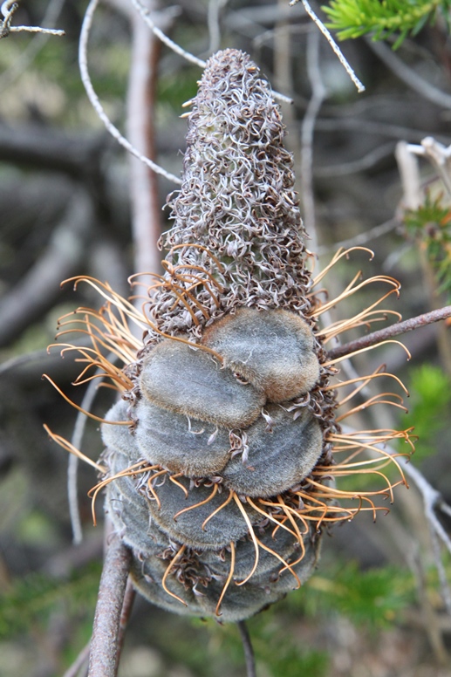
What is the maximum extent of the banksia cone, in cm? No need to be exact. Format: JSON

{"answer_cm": 11}

